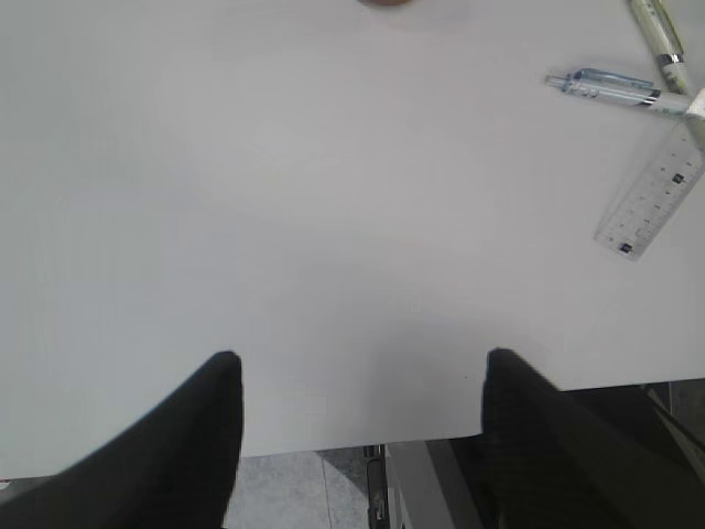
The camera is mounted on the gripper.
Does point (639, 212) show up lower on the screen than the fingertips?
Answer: No.
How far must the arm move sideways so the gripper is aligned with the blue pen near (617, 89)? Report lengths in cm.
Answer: About 15.3cm right, I think.
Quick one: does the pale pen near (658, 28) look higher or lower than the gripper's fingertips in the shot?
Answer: The pale pen near (658, 28) is higher in the shot.
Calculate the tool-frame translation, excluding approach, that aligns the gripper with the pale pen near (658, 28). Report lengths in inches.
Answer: The gripper should go 7.0in right and 3.0in up.
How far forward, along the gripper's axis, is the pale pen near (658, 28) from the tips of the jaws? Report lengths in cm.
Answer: 25.0cm from the fingertips.
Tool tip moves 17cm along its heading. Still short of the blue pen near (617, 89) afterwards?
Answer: yes
